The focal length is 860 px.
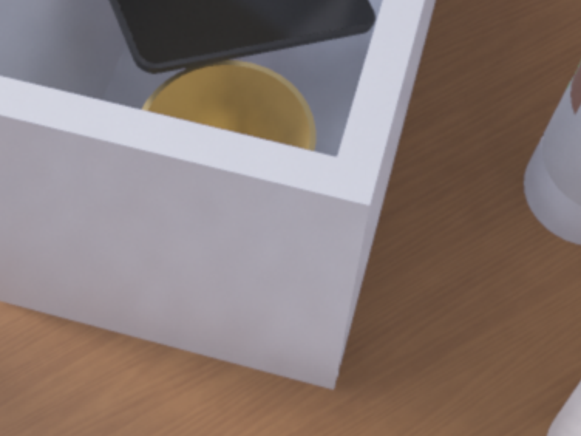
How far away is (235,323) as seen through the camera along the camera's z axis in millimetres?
408

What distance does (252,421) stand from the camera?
45.6cm

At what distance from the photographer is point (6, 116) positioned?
28.1 centimetres

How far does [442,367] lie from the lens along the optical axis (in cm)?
47.0

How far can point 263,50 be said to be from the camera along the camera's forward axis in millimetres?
454

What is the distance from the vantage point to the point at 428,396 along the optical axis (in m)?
0.463

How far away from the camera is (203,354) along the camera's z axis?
0.472m
